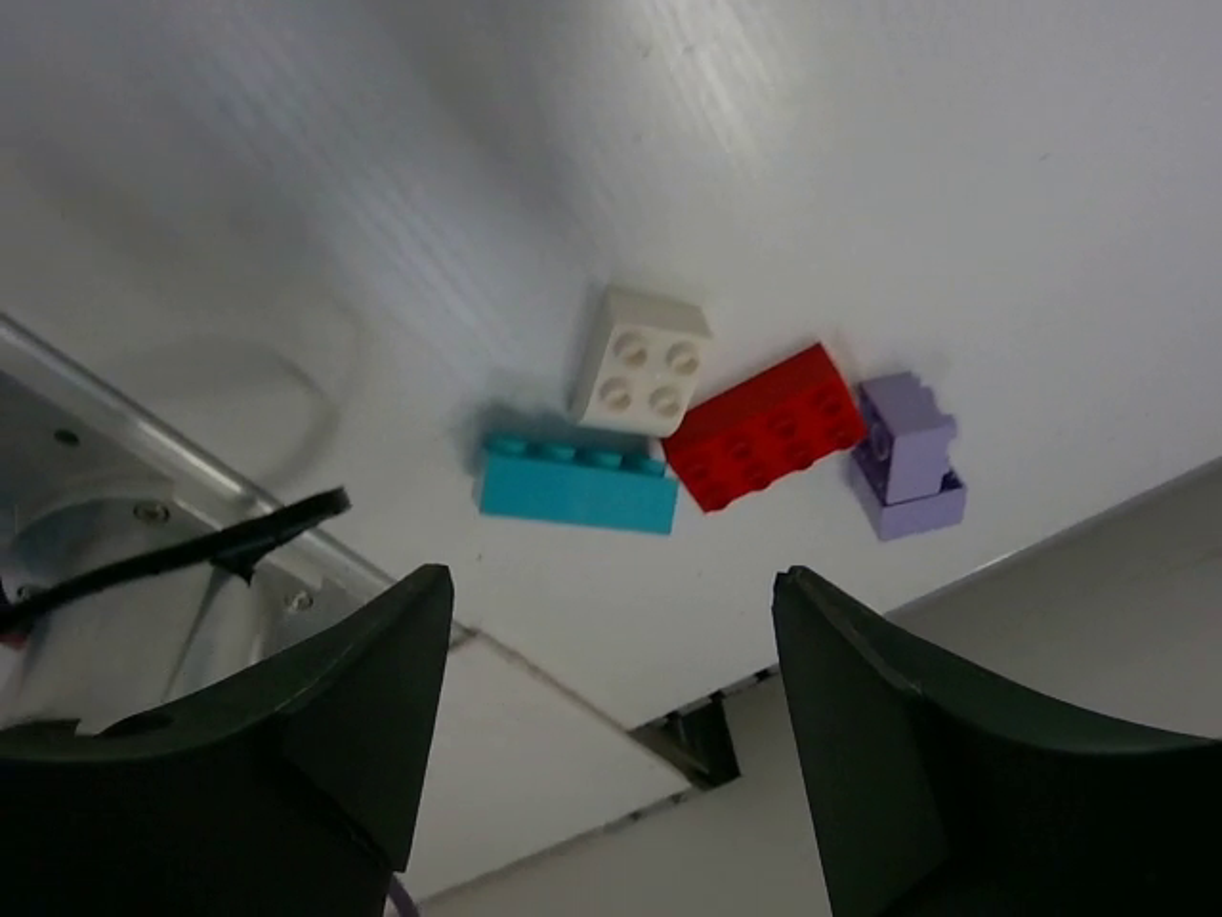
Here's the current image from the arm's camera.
- Looking at this image, is the purple brick @ [902, 457] too wide for a gripper whose fingers open to 1.3 cm?
[A] Yes
[B] No
- [A] Yes
- Would a 2 cm gap between the fingers be too small for the red lego @ [791, 415]?
[A] Yes
[B] No
- [A] Yes
